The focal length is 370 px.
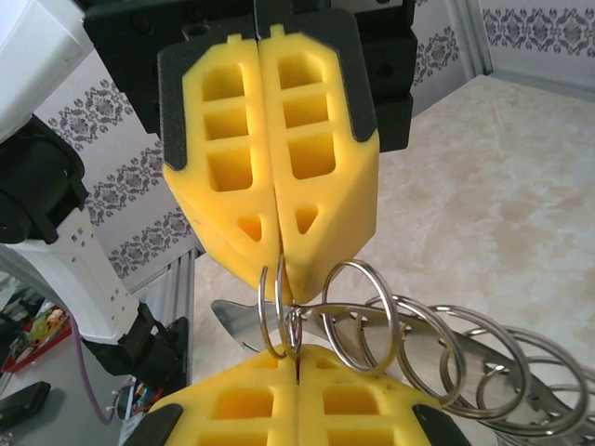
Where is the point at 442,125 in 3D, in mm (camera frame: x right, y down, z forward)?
(267, -186, 670)

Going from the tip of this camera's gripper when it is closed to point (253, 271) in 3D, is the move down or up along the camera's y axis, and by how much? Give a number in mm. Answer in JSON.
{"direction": "up", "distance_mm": 25}

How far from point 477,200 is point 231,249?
0.496 m

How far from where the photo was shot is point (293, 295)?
0.273 ft

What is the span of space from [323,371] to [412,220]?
1.611ft

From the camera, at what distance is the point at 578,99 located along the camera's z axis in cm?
53.3

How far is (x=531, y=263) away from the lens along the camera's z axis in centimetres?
39.6

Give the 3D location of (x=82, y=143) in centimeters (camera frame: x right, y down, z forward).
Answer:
(-40.3, -15.6, 67.8)

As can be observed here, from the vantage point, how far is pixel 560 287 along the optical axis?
36.2cm

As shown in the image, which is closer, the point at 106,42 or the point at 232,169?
the point at 232,169

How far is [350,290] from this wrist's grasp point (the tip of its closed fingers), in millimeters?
420

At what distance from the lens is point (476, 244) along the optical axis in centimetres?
45.0

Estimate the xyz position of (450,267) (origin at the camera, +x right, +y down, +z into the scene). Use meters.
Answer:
(0.187, 0.049, 0.447)

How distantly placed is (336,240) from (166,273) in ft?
2.650

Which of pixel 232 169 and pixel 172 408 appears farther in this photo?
pixel 232 169

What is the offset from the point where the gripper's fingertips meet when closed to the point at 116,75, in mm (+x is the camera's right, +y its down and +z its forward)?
(-59, -84, 24)

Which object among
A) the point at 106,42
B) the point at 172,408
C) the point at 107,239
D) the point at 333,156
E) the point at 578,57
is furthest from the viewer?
the point at 107,239

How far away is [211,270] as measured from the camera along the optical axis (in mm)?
734

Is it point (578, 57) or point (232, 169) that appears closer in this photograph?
point (232, 169)

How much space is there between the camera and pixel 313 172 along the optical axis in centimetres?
9.1

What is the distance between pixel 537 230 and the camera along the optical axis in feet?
1.376

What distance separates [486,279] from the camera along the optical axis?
0.410 m

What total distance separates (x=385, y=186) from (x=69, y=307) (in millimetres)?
495

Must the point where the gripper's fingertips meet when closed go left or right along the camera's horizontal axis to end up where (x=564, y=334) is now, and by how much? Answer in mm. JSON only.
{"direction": "right", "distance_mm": 244}

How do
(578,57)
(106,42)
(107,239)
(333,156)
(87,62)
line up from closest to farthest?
1. (333,156)
2. (106,42)
3. (578,57)
4. (87,62)
5. (107,239)

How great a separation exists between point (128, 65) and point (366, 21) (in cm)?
8.0
